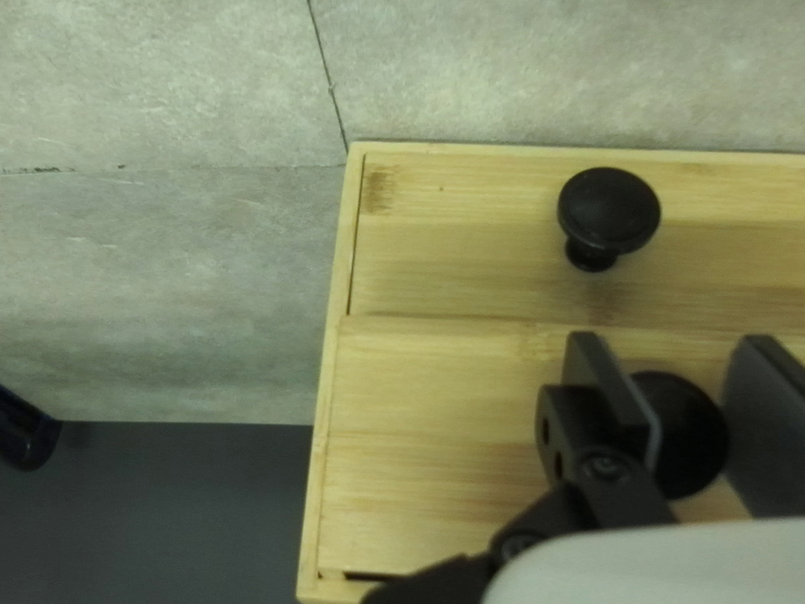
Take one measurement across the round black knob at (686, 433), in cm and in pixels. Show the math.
Real size ≈ 2.8 cm
Opposite edges: (672, 374), (700, 490)
Apparent size = √((700 − 672)² + (490 − 374)²) = 119 px
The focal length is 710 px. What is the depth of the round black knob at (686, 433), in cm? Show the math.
Depth = focal length × real size / apparent size = 710 × 2.8 / 119 = 16.7 cm
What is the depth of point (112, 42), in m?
0.231
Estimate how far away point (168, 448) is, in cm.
61.9
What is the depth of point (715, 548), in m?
0.078
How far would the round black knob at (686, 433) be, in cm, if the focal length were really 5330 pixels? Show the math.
Depth = focal length × real size / apparent size = 5330 × 2.8 / 119 = 125.4 cm
